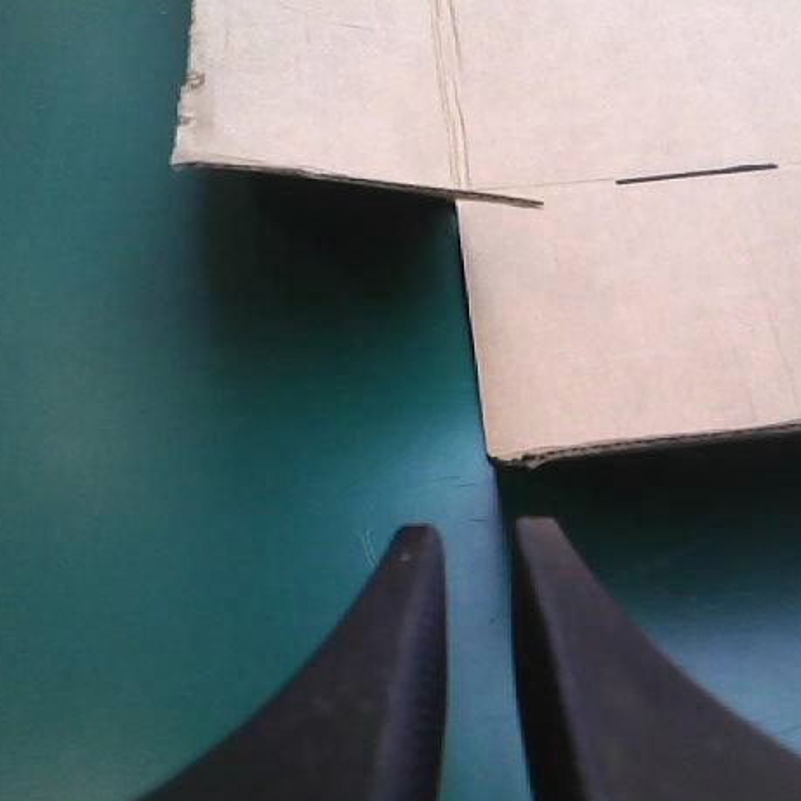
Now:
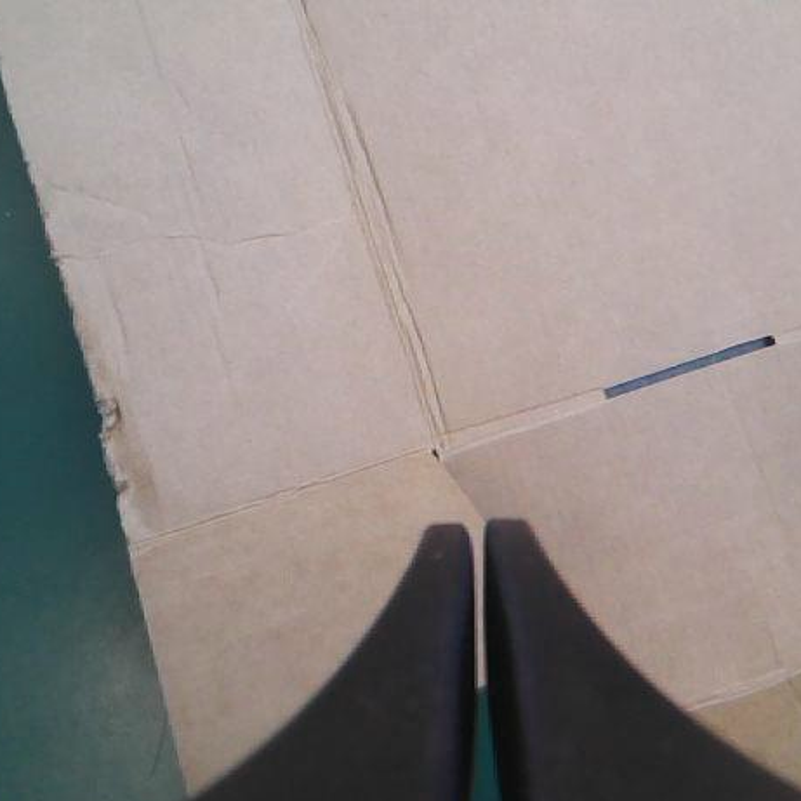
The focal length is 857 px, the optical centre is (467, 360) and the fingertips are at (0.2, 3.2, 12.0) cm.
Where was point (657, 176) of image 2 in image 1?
[688, 56]
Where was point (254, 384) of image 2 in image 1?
[316, 98]
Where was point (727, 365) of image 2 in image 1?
[730, 177]
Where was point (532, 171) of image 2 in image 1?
[583, 39]
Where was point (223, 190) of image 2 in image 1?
out of view
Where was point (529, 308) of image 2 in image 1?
[561, 120]
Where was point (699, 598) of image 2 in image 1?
[678, 346]
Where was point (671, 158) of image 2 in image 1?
[701, 47]
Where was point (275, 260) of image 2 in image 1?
[359, 40]
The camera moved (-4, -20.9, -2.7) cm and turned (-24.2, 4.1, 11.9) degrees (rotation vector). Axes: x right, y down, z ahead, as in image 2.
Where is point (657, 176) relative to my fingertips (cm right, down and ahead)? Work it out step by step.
Same point in image 1: (688, 56)
Lens distortion: small
Corrected for the turn = (688, 56) rotated by (24.2, -4.1, -11.9) degrees = (550, -498)
Parallax in y = -498 − 176 = -674 px
Pixels from centre = -498 − 360 = -858 px
Depth = (focal length × move down − pixels from centre × move ahead) / parallax = (857 × (-20.9) − (-858) × (-2.7)) / (-674) = (-17911.3 − 2316.6) / (-674) = -20227.9 / (-674) = 30.0 cm
Right of the camera = (x − centre x) × depth / focal length = (657 − 467) × 30.0 / 857 = 6.7 cm
Down from the camera = (y − centre y) × depth / focal length = (176 − 360) × 30.0 / 857 = -6.4 cm
From the fingertips = (right, down, depth) − fingertips = (6.7, -6.4, 30.0) − (0.2, 3.2, 12.0) = (6.5, -9.6, 18.0) cm
If I closed now, would that point be between the fingertips? no
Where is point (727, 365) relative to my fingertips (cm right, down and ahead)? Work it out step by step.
Same point in image 1: (730, 177)
Lens distortion: small
Corrected for the turn = (730, 177) rotated by (24.2, -4.1, -11.9) degrees = (620, -317)
Parallax in y = -317 − 365 = -682 px
Pixels from centre = -317 − 360 = -677 px
Depth = (focal length × move down − pixels from centre × move ahead) / parallax = (857 × (-20.9) − (-677) × (-2.7)) / (-682) = (-17911.3 − 1827.9) / (-682) = -19739.2 / (-682) = 28.9 cm
Right of the camera = (x − centre x) × depth / focal length = (727 − 467) × 28.9 / 857 = 8.8 cm
Down from the camera = (y − centre y) × depth / focal length = (365 − 360) × 28.9 / 857 = 0.2 cm
From the fingertips = (right, down, depth) − fingertips = (8.8, 0.2, 28.9) − (0.2, 3.2, 12.0) = (8.6, -3.0, 16.9) cm
If I closed now, would that point be between the fingertips? no
